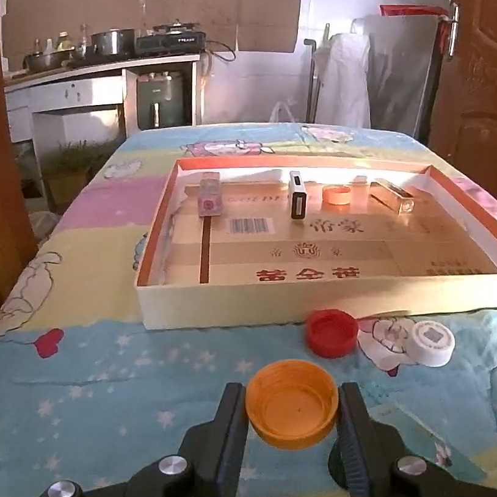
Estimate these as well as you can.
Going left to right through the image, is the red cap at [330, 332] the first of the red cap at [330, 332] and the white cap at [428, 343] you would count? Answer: yes
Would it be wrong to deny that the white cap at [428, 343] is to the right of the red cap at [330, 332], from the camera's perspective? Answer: yes
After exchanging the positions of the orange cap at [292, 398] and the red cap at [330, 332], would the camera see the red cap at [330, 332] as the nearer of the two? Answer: yes
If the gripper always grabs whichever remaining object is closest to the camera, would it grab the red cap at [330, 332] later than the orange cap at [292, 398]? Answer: yes
